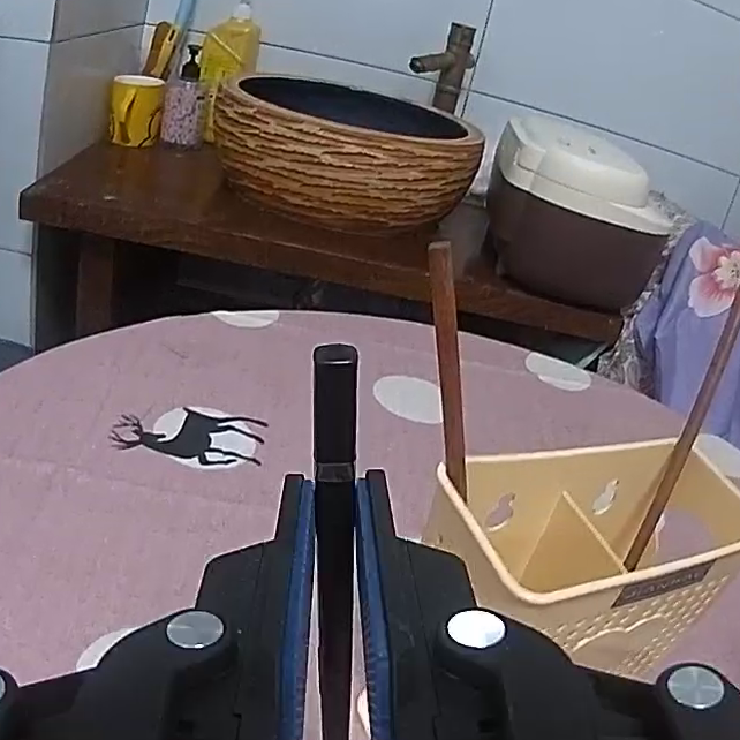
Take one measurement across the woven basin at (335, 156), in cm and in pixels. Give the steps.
Actual size: about 34.2 cm
Edge pixels: (216, 130), (469, 185)
Apparent size = sqrt((469 - 216)^2 + (185 - 130)^2) = 259 px
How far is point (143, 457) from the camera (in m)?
0.45
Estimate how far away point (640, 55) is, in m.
1.16
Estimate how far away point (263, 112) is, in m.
0.84
